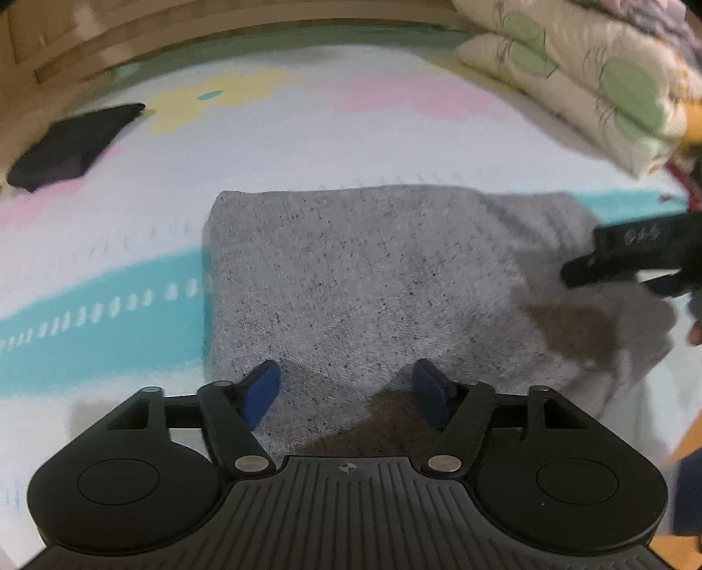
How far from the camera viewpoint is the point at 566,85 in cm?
36.3

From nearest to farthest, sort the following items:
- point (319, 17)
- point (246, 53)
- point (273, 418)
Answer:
point (273, 418), point (246, 53), point (319, 17)

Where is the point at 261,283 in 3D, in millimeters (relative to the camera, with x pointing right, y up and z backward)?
(-44, 6, -163)

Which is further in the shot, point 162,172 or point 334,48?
point 334,48

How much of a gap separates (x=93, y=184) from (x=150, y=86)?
434 mm

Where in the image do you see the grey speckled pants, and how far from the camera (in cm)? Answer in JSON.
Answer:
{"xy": [360, 280], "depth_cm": 15.8}

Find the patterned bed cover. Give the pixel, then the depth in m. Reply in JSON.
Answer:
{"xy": [306, 145], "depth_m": 0.316}

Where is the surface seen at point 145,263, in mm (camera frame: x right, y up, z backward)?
(-157, 25, -217)

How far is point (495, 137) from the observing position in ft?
1.137

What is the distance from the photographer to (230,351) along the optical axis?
144 mm

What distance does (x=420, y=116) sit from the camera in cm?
36.9

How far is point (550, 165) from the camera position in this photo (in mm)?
315

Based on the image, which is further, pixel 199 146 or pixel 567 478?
pixel 199 146

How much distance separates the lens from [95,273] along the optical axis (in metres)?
0.213

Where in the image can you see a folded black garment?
(70, 148)

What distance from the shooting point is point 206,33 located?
68.8cm

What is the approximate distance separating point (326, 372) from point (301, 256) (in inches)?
2.54

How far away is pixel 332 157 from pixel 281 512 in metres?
0.305

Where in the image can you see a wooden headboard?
(109,39)

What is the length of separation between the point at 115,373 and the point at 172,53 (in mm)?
1037

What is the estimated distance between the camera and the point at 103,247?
232mm
